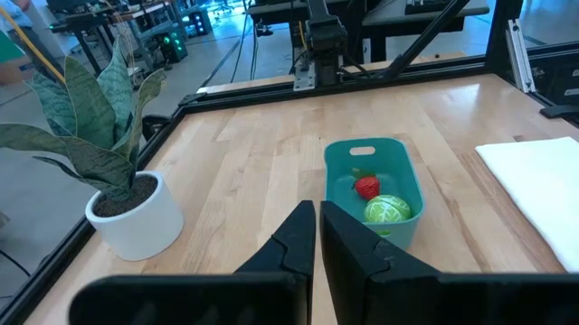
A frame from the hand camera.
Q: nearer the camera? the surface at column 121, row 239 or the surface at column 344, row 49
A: The surface at column 121, row 239.
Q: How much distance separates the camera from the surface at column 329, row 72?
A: About 67.4 centimetres.
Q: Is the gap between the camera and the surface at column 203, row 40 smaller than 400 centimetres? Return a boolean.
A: False
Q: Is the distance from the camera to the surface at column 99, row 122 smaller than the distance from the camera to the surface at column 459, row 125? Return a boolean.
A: True
